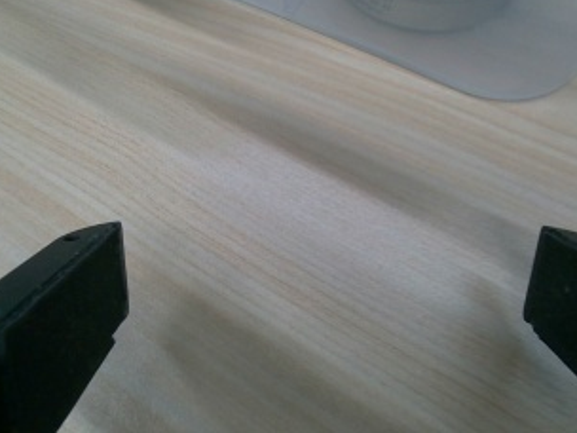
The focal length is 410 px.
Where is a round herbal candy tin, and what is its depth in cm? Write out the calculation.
Pixel: (416, 2)
Edges: (353, 4), (505, 4)
Apparent size = 505 − 353 = 152 px
Real size ≈ 5.3 cm
Depth = focal length × real size ÷ apparent size = 410 × 5.3 ÷ 152 = 14.3 cm
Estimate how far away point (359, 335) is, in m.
0.102
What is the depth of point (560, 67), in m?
0.131
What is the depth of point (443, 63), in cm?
13.4
